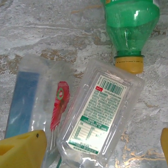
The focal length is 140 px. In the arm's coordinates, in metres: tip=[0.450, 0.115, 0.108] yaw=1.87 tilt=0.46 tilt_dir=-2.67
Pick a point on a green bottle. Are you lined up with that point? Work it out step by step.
Green bottle: pixel (131, 21)
Where the gripper would land: (106, 124)
Offset right in the picture ≈ 0.024 m
Offset up in the picture ≈ 0.093 m
Picture right, in the arm's axes = (cos(yaw), sin(yaw)) = (cos(1.87), sin(1.87)) = (-0.295, 0.956)
Picture up, in the arm's axes = (-sin(yaw), cos(yaw)) = (-0.956, -0.295)
Move = offset right · picture right + offset up · picture up = 0.024 · (-0.295, 0.956) + 0.093 · (-0.956, -0.295) = (-0.096, -0.004) m
Goal = tip + move = (0.450, 0.115) + (-0.096, -0.004) = (0.354, 0.111) m
Distance to move = √((-0.096)² + (-0.004)²) = 0.096 m
Lined up (within 0.02 m)? 0.096 ≥ 0.02, so no
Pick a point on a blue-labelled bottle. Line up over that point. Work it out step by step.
Blue-labelled bottle: pixel (25, 101)
Where the gripper would land: (106, 124)
Offset right in the picture ≈ -0.081 m
Offset up in the picture ≈ 0.020 m
Picture right, in the arm's axes = (cos(yaw), sin(yaw)) = (cos(1.87), sin(1.87)) = (-0.295, 0.956)
Picture up, in the arm's axes = (-sin(yaw), cos(yaw)) = (-0.956, -0.295)
Move = offset right · picture right + offset up · picture up = -0.081 · (-0.295, 0.956) + 0.020 · (-0.956, -0.295) = (0.005, -0.083) m
Goal = tip + move = (0.450, 0.115) + (0.005, -0.083) = (0.455, 0.032) m
Distance to move = √(0.005² + (-0.083)²) = 0.083 m
Lined up to begin with (within 0.02 m)? 0.083 ≥ 0.02, so no
